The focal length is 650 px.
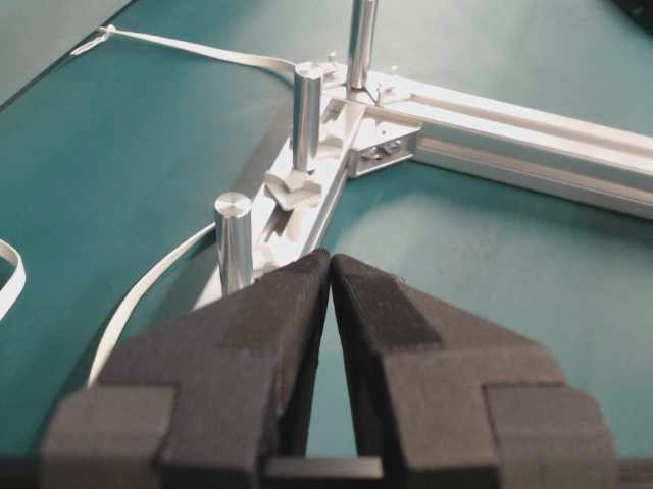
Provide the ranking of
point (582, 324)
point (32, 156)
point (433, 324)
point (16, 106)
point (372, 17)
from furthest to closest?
point (16, 106)
point (32, 156)
point (372, 17)
point (582, 324)
point (433, 324)

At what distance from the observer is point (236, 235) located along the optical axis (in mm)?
210

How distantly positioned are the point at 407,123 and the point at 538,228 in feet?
0.275

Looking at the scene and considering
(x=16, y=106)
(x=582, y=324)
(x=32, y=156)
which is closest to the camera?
(x=582, y=324)

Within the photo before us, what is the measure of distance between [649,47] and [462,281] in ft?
1.324

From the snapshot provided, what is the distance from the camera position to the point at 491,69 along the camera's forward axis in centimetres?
41.7

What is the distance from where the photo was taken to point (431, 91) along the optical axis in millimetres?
342

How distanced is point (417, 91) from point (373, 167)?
0.158 ft

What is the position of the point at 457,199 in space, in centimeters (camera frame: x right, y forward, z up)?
(7.3, 33.3, 2.1)

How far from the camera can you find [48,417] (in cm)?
9.0

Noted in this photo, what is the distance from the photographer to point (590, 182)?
32.8cm

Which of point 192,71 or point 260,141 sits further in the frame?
point 192,71

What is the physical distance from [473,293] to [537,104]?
0.999ft

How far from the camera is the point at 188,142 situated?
13.70 inches

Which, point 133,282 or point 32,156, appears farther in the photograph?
point 32,156

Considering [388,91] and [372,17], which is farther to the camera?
[388,91]

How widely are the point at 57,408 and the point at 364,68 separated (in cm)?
27.1

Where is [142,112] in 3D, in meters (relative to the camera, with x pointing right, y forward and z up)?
(-0.097, 0.362, 0.072)

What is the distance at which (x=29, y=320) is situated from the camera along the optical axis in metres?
0.265

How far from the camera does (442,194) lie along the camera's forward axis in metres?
0.334

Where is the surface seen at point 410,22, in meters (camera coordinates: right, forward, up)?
(0.066, 0.450, 0.151)

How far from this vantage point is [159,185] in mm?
324

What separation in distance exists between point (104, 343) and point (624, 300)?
0.260 metres
